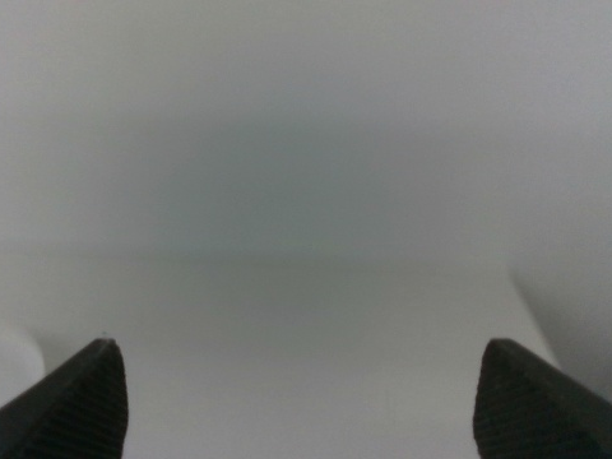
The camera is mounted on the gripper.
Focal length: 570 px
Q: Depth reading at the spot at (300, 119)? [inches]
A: 23.9 in
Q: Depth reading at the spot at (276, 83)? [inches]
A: 23.3 in
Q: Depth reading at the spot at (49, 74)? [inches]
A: 23.0 in
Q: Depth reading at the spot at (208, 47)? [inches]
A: 22.6 in
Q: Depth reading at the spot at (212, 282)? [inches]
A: 24.9 in
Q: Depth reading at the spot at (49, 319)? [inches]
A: 21.6 in
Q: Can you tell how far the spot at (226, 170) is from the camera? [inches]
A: 24.8 in
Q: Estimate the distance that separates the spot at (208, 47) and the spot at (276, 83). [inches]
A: 3.0 in
